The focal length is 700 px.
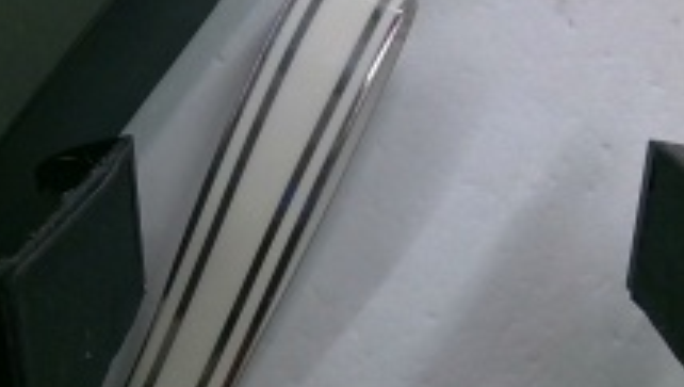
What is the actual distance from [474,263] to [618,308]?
24 mm

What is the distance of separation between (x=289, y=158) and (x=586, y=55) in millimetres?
59

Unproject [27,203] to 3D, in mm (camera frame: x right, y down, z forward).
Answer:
(-40, 1, 87)

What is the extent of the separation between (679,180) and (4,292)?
0.076m

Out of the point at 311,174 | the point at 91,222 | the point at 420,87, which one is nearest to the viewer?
the point at 91,222

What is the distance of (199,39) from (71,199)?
0.050 m

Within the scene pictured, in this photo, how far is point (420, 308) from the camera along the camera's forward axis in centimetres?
11.3

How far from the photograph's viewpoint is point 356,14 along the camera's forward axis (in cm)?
10.2

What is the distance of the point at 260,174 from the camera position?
0.100m

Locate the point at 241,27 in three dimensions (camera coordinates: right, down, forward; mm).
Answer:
(-18, -30, 123)

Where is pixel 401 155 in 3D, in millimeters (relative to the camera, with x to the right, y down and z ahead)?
(10, -7, 118)

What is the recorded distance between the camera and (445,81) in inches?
4.78

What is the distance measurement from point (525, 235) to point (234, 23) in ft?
0.204

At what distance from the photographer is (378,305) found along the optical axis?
0.369 ft

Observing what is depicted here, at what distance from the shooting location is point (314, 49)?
0.334 ft

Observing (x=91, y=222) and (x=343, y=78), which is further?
(x=343, y=78)

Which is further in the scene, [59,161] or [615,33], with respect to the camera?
[615,33]

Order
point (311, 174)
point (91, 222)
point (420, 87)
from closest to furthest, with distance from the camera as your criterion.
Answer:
point (91, 222)
point (311, 174)
point (420, 87)

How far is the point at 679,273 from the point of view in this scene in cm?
8.6

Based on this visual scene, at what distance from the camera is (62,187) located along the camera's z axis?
0.087 meters

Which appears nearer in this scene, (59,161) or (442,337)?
(59,161)

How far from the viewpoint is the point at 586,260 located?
0.115m
